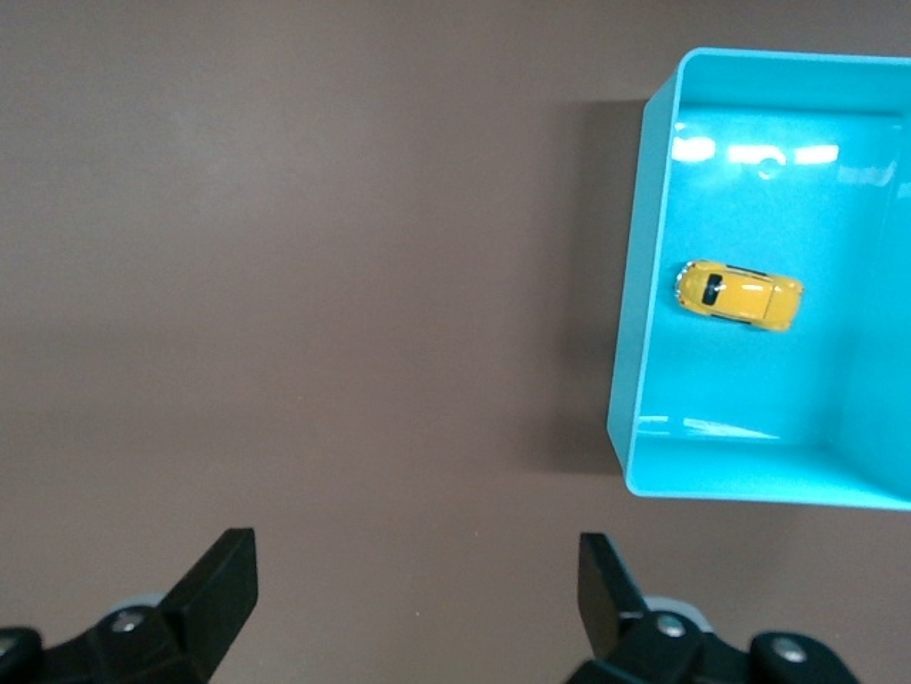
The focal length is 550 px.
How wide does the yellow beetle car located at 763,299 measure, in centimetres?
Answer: ~4.3 cm
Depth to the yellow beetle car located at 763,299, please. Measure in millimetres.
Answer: ~456 mm
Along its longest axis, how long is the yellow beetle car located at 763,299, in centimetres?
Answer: ~10.1 cm
